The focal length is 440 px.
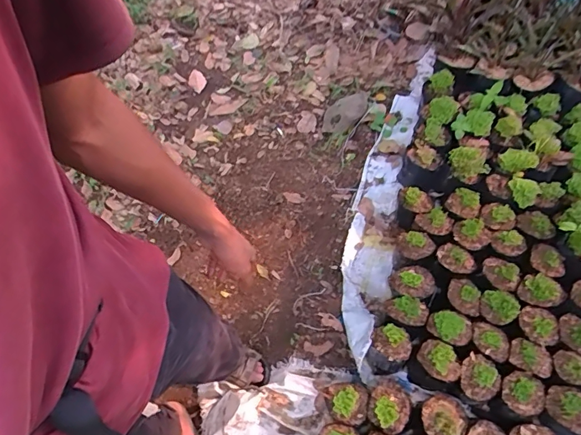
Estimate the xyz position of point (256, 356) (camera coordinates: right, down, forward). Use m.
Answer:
(-0.105, 0.437, 1.379)

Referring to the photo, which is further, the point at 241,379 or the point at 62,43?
the point at 241,379

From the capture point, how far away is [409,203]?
1.43 m

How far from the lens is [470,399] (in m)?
1.13

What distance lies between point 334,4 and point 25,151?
7.338 ft

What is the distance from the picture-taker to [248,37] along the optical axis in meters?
2.32

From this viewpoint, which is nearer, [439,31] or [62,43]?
[62,43]

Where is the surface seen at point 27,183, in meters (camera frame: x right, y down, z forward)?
(-0.157, -0.020, 0.263)

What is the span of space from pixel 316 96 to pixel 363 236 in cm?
82.2

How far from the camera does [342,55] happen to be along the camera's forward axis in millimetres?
2144

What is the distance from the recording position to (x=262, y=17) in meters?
2.42

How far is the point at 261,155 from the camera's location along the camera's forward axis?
1874 mm

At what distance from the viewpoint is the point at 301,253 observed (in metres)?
1.60

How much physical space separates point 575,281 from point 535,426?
44.5cm

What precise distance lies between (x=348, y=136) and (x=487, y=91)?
21.56 inches

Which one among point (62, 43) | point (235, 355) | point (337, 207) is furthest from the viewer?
point (337, 207)

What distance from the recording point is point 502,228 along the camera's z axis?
1352 millimetres

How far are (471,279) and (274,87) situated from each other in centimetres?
127.9

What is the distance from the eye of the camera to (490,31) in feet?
5.77

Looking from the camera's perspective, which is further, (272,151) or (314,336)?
(272,151)

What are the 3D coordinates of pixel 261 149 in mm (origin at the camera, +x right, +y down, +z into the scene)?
(-124, -297, 1908)

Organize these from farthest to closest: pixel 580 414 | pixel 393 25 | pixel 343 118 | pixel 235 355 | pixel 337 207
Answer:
pixel 393 25
pixel 343 118
pixel 337 207
pixel 580 414
pixel 235 355

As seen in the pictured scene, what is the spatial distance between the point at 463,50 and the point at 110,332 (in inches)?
65.59
